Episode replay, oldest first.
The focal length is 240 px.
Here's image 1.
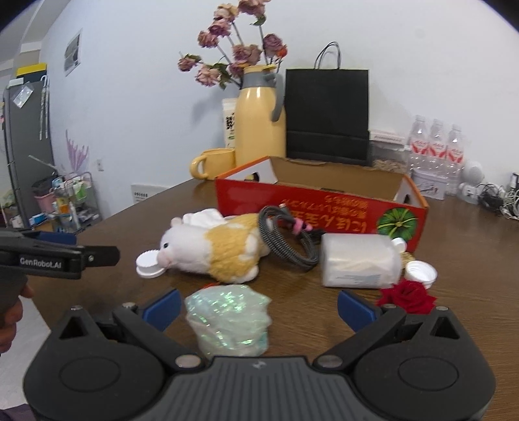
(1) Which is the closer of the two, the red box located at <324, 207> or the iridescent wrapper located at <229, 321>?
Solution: The iridescent wrapper
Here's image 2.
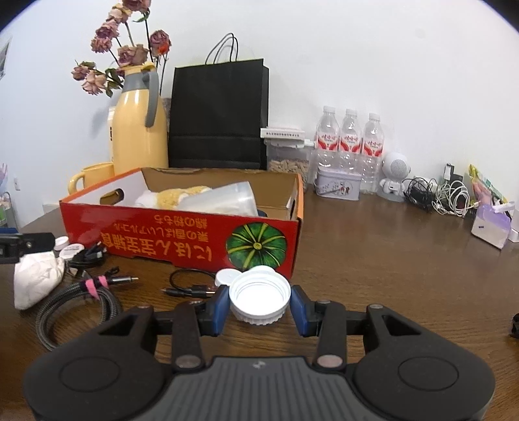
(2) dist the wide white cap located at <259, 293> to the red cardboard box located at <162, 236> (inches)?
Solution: 6.0 in
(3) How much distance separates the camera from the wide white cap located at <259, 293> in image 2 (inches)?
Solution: 5.2 in
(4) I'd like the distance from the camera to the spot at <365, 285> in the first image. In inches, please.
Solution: 9.1 in
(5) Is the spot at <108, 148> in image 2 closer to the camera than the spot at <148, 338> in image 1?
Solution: Nope
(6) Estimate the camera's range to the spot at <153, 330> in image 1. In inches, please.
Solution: 2.7 in
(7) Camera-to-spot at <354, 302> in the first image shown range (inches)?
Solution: 4.4 in
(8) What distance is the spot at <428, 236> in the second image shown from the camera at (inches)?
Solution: 14.6 in
